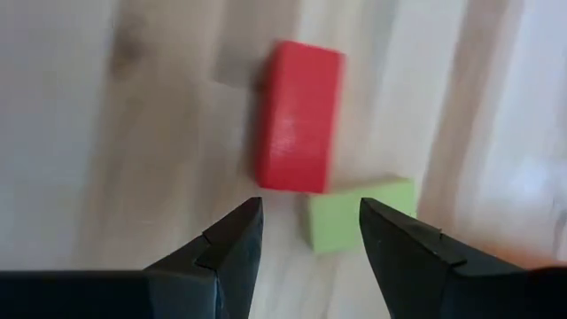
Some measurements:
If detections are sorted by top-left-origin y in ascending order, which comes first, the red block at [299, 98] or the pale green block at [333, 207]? The red block.
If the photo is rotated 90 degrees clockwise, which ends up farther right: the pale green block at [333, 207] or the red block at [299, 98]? The red block.
